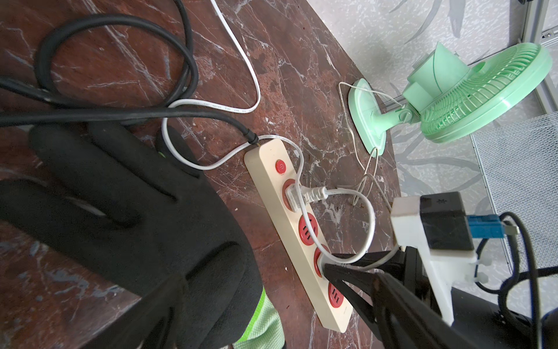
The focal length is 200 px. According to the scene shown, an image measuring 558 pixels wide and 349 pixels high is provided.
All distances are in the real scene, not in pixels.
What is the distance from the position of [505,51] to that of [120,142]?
630 millimetres

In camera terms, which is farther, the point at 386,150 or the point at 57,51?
the point at 386,150

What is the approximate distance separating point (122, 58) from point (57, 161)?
0.317 feet

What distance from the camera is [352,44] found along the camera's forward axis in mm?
593

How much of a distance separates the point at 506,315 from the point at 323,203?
0.21 m

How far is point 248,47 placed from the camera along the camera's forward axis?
27.5 cm

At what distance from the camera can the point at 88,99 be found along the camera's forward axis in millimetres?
142

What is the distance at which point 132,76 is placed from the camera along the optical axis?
16.5cm

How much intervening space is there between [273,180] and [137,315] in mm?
165

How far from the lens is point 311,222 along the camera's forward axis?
247 mm

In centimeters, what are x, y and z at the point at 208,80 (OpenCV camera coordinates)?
(-7.7, -9.6, 21.7)

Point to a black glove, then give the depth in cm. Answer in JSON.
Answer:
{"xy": [120, 196], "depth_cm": 13.1}

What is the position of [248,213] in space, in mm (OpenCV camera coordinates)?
(-33, 42, 218)

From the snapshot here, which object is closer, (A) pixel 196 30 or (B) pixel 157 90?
(B) pixel 157 90

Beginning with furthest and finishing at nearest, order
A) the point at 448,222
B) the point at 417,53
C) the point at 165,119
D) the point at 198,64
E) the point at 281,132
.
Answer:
the point at 417,53 → the point at 281,132 → the point at 198,64 → the point at 165,119 → the point at 448,222

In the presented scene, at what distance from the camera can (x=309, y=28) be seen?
1.400 feet

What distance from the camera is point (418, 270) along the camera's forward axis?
0.18 m

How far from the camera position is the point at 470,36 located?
1.887 ft
